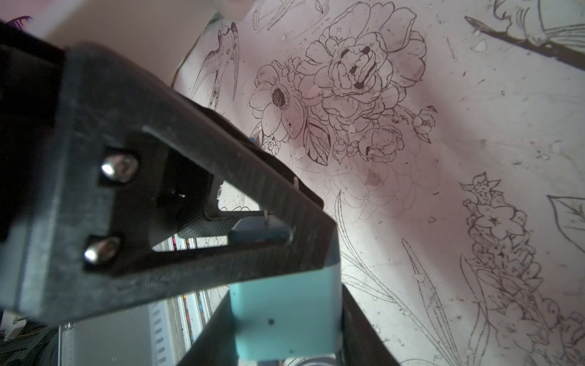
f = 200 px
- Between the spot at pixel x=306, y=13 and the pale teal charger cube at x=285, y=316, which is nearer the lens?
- The pale teal charger cube at x=285, y=316.
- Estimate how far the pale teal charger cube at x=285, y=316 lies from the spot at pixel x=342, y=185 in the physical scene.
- 12.0 centimeters.
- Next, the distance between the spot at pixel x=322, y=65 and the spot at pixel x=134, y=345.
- 45.2 centimeters.
